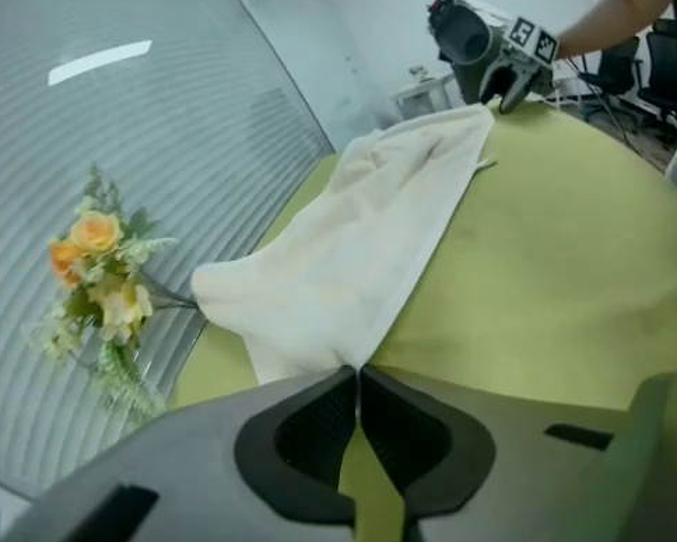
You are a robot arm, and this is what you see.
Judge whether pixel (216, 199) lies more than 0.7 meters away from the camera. no
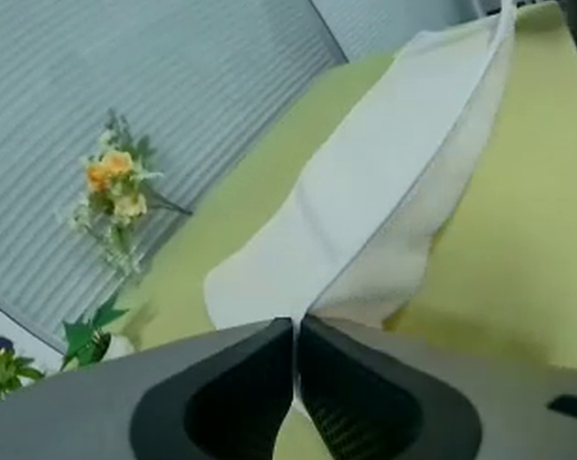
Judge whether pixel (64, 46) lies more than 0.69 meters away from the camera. no
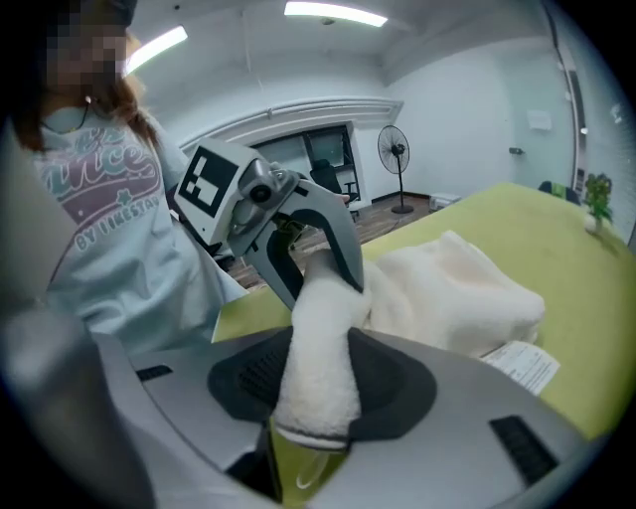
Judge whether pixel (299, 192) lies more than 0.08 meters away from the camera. yes
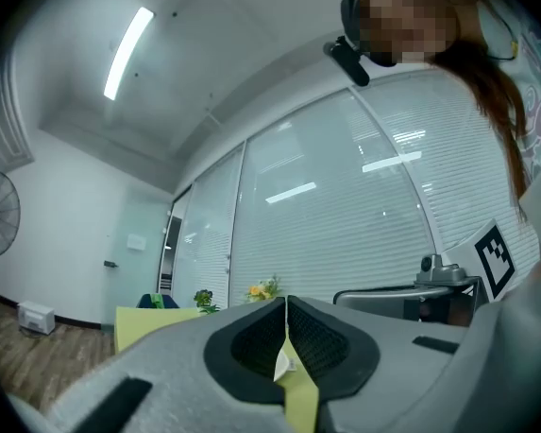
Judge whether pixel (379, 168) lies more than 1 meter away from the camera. no
